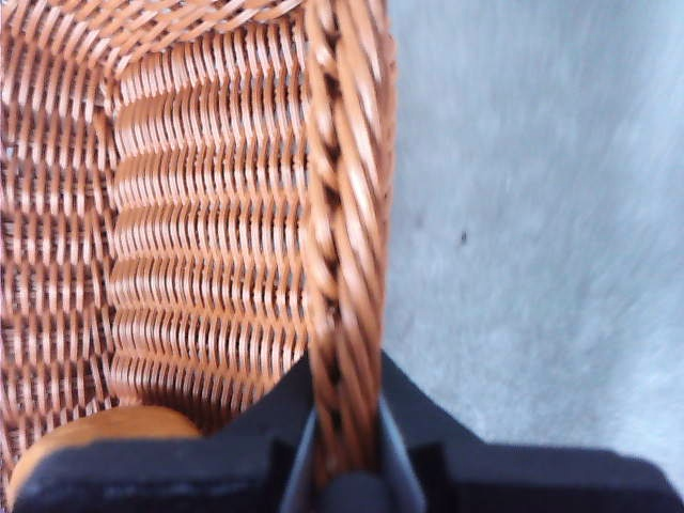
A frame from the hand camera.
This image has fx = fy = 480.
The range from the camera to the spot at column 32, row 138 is 22 centimeters.
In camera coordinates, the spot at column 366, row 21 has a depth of 9 centimeters.
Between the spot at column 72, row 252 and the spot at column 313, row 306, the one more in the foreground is the spot at column 313, row 306.
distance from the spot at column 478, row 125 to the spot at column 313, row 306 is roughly 18 centimeters
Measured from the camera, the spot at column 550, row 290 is 22 centimeters away.
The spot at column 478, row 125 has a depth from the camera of 25 centimeters.
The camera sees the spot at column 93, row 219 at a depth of 23 centimeters.
